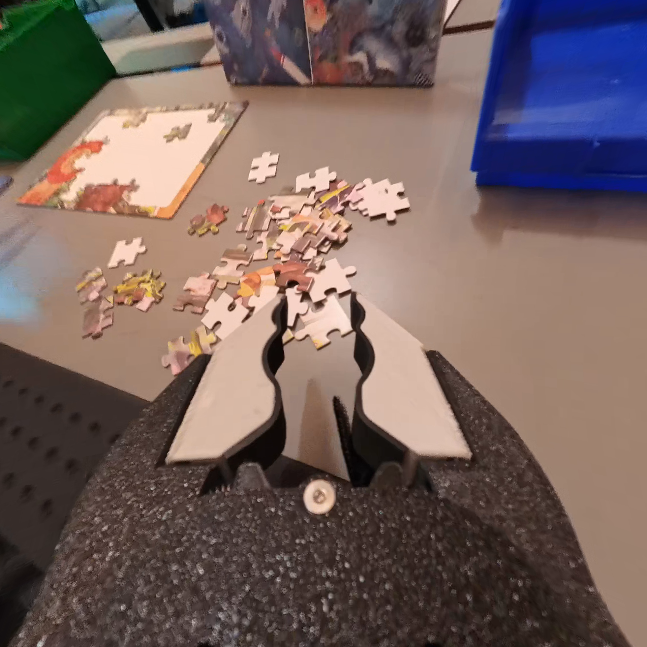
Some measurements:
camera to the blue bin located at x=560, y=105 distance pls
24.0 cm.
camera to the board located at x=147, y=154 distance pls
37.0 cm.
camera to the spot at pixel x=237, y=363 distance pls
8.9 cm.
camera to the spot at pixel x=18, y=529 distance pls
16.3 cm.
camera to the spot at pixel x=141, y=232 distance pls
29.9 cm.
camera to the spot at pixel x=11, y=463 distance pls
18.4 cm.
